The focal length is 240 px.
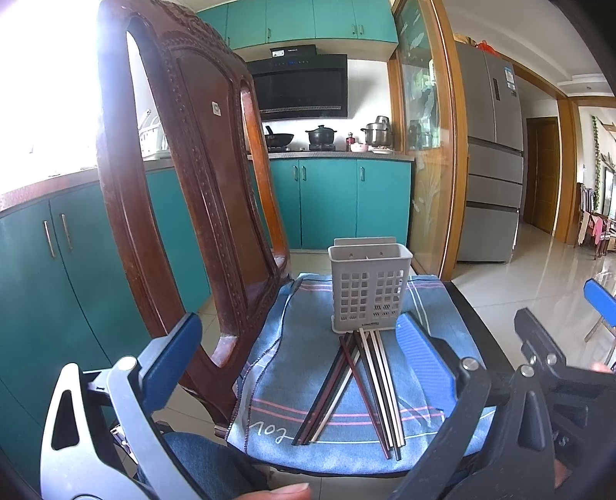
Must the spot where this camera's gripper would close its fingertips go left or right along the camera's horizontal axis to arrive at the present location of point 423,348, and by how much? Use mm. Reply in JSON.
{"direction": "right", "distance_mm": 54}

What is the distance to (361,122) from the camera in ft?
6.195

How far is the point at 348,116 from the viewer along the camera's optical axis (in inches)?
74.25

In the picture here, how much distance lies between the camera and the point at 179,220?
0.952 m

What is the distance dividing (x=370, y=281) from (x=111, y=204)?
1.229 feet

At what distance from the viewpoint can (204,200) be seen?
0.870ft

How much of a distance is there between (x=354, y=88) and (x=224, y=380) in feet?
7.679

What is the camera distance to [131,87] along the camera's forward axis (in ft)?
0.435

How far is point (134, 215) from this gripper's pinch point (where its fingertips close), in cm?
14.9

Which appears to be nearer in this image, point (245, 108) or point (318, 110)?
point (245, 108)

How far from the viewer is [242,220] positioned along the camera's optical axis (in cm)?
36.6

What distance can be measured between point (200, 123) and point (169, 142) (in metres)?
0.055

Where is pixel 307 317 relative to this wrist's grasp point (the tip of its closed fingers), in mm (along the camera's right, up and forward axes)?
(19, -106, 336)

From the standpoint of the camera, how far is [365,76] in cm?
173.0

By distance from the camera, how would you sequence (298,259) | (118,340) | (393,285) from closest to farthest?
(393,285)
(118,340)
(298,259)

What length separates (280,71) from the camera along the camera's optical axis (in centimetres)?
154.3

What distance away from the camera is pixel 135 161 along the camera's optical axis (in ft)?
0.511

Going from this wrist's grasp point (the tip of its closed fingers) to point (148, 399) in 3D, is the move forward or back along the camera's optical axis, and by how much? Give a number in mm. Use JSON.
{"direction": "back", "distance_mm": 72}

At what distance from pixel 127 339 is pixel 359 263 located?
805 millimetres

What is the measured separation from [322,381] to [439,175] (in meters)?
1.293

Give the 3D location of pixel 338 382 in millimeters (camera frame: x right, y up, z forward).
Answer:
(63, -204, 316)

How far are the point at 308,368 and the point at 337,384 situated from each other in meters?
0.056

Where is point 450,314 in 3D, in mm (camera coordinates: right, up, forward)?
(321, -138, 410)

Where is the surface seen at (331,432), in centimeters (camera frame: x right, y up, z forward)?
(4.3, -23.8, 23.5)

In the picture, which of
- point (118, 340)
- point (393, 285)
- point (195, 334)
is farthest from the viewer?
point (118, 340)

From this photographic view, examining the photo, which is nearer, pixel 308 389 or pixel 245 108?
pixel 308 389

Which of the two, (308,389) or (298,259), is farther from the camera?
(298,259)
